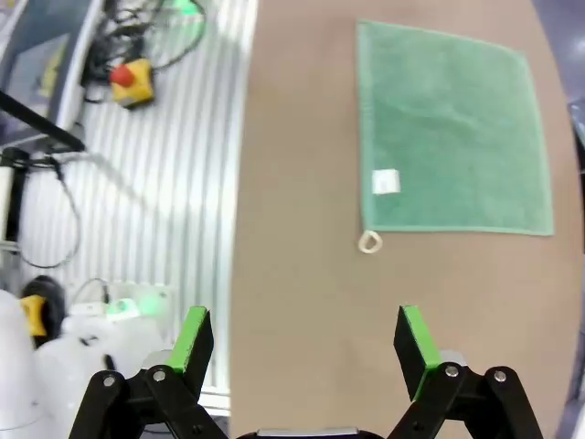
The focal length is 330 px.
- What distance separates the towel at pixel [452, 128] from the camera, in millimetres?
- 444 millimetres
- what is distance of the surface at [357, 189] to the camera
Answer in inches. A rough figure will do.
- 17 inches
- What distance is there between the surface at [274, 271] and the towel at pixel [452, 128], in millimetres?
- 333 millimetres
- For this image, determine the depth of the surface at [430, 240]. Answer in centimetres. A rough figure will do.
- 43 centimetres
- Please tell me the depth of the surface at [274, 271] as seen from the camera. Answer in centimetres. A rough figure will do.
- 43 centimetres
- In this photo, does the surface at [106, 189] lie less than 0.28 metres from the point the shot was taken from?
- No
